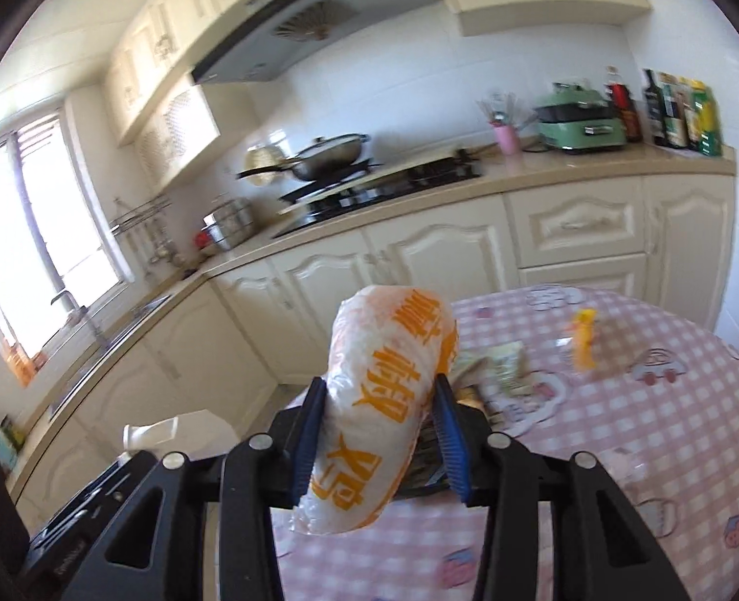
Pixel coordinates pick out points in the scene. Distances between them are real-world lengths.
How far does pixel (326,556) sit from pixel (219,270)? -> 121 centimetres.
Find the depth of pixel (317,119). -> 123 centimetres.
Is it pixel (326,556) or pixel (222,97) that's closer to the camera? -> Pixel (326,556).
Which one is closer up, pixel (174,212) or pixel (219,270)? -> Pixel (219,270).
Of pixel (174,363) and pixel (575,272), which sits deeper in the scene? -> Pixel (174,363).
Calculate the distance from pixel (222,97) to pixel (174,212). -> 82 centimetres.
